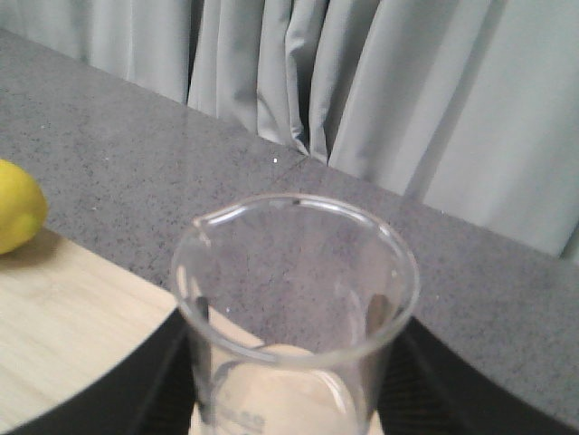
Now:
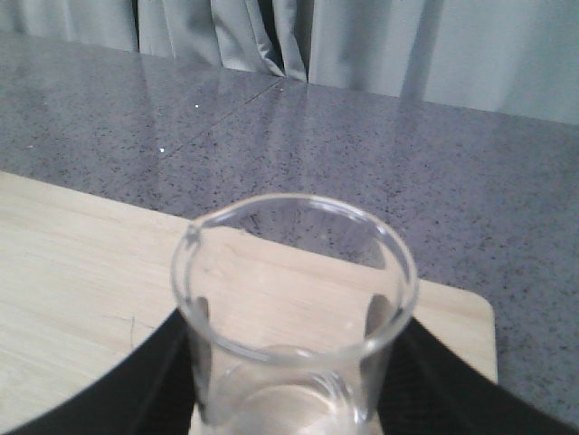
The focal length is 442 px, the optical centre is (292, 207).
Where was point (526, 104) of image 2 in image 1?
[508, 228]
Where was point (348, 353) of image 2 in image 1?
moved
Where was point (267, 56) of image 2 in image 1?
[297, 137]
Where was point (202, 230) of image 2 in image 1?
moved
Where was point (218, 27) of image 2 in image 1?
[259, 101]
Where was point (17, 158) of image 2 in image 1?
[84, 220]
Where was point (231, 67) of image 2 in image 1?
[264, 136]
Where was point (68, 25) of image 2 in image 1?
[129, 67]
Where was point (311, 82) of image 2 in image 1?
[330, 165]
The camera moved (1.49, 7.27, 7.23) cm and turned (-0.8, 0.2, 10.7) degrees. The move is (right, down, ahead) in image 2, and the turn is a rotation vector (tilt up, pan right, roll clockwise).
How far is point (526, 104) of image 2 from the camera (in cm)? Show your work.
Match in image 1: (508, 228)
Lens distortion: small
Without the rotation = (508, 228) rotated by (0.8, -0.2, -10.7) degrees = (506, 182)
Disparity in y = 182 - 104 = 78 px
Pixels from centre = 182 - 207 = -25 px
Depth = (focal length * move down - pixels from centre * move ahead) / disparity = (442 * 7.27 - (-25) * 7.23) / 78 = (3213.34 - (-180.75)) / 78 = 3394.09 / 78 = 43.5 cm
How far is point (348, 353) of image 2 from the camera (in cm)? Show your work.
Match in image 1: it moved, so can't triangulate
Depth by eye ~ 8.0 cm
